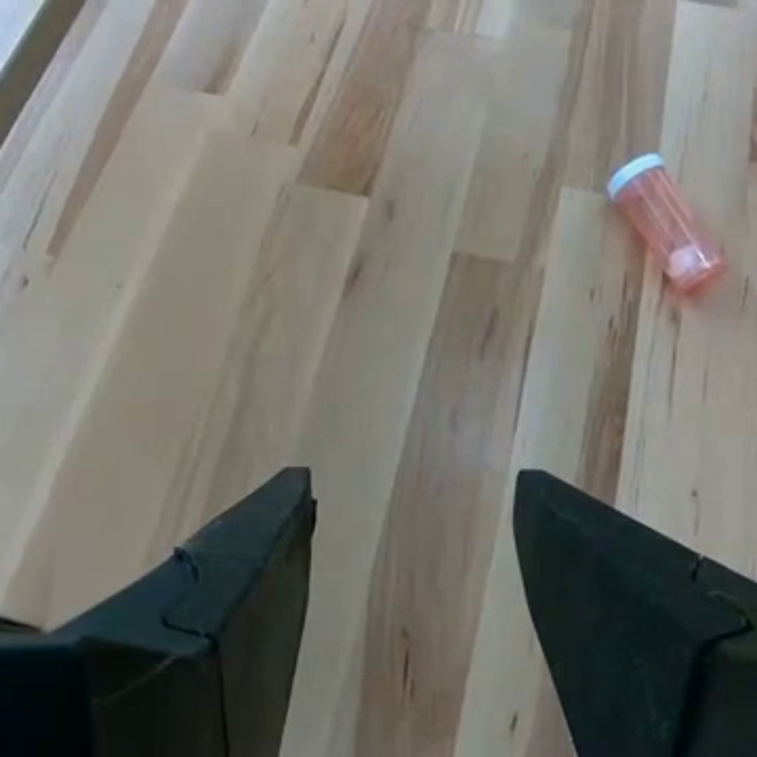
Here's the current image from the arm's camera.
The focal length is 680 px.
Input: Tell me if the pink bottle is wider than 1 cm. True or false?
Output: True.
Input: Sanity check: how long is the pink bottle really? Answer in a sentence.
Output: It's about 6.5 cm long.
